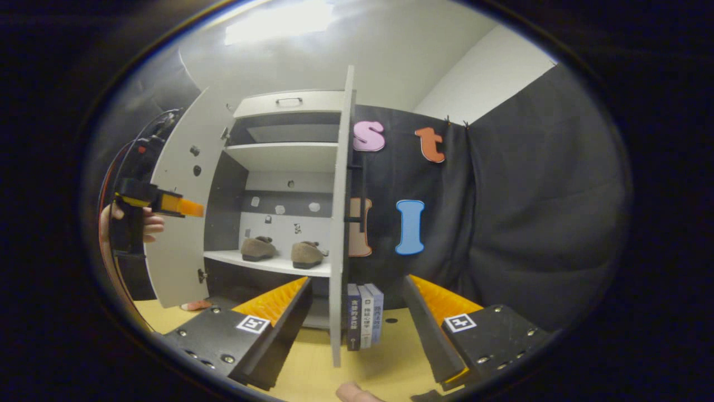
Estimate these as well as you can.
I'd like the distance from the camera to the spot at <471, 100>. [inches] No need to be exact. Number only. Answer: 41
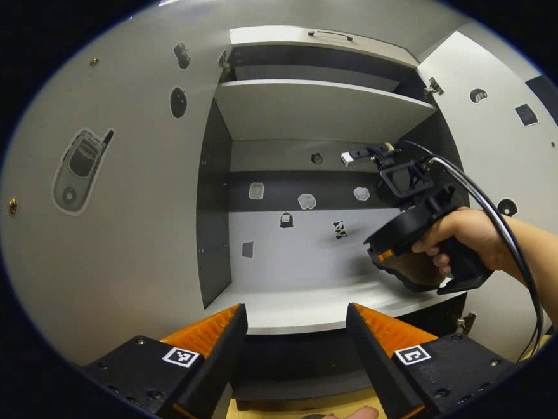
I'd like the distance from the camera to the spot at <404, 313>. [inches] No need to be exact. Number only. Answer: 9
